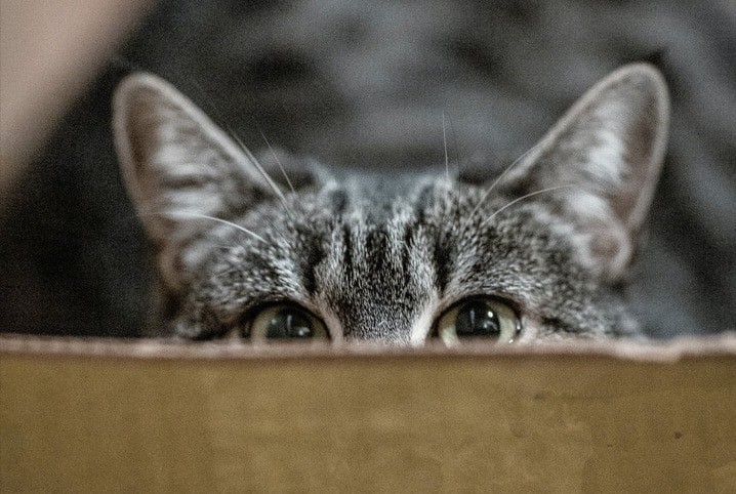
Query: Depth of the cat @ column 396, row 228 from the viewer? [inches]
Result: Approximately 8.4 inches
